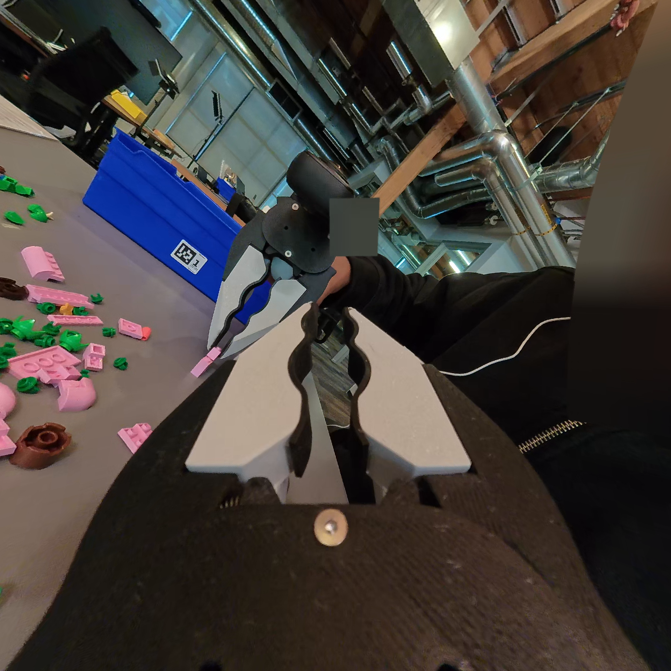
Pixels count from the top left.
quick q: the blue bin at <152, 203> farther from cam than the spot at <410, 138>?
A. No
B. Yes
A
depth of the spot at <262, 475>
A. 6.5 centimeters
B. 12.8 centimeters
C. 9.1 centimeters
A
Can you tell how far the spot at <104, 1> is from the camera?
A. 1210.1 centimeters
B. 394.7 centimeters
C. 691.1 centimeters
B
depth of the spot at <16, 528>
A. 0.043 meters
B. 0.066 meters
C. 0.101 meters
C
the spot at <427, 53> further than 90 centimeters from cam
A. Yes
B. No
A
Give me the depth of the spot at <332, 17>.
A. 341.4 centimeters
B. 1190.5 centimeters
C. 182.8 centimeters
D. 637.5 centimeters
A
